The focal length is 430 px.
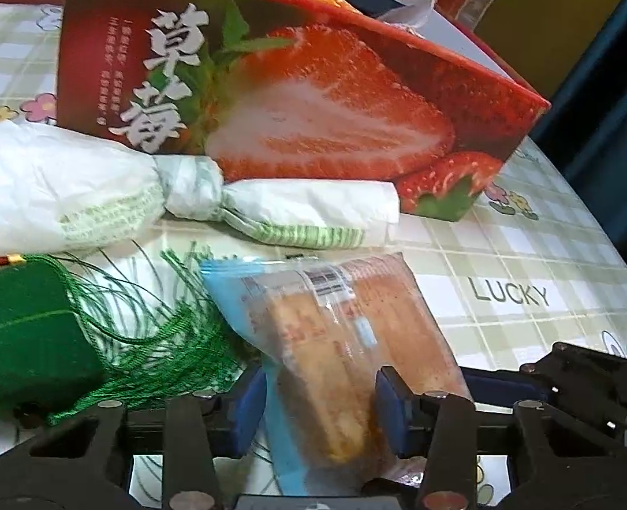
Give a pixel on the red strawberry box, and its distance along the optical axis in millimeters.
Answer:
(281, 97), 220 millimeters

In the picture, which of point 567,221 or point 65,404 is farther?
point 567,221

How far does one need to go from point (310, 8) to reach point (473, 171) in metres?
0.172

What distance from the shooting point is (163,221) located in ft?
0.753

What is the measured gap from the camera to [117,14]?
0.536ft

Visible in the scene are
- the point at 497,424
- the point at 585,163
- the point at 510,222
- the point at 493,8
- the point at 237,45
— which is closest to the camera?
the point at 497,424

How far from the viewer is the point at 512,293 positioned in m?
0.310

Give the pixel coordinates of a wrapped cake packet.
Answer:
(344, 345)

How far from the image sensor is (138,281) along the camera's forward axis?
0.201 metres

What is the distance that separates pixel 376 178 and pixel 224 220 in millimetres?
104

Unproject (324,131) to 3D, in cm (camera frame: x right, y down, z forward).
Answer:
(0.6, -7.1, 24.4)

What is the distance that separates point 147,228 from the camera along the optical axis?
8.39 inches

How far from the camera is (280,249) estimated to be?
24.8 cm

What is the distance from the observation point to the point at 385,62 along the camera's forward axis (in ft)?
0.704

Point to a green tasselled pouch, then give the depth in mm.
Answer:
(10,345), 116 mm

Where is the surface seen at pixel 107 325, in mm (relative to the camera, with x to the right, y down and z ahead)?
(-92, 31, 176)

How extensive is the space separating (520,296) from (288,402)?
24.6 centimetres

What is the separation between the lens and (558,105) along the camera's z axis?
0.714 meters

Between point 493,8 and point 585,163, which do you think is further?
point 585,163

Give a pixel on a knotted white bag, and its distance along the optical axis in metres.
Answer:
(125, 195), 0.195 metres

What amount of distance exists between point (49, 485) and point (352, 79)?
0.726 ft
